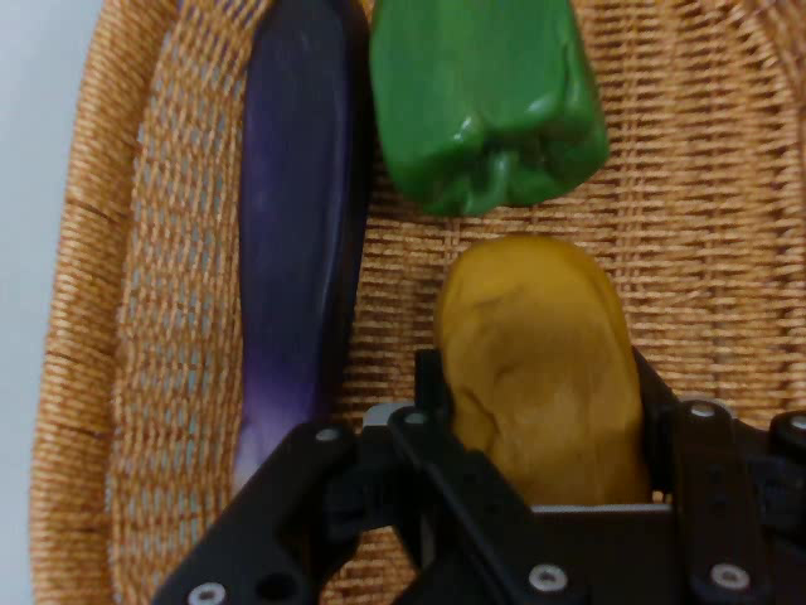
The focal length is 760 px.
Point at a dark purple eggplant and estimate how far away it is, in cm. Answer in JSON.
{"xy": [302, 241], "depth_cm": 23.7}
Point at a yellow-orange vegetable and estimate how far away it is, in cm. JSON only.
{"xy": [539, 364], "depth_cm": 16.9}
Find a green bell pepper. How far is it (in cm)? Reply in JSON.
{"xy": [485, 101], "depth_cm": 20.4}
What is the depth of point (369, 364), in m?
0.258
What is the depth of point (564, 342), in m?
0.170
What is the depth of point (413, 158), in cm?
21.1
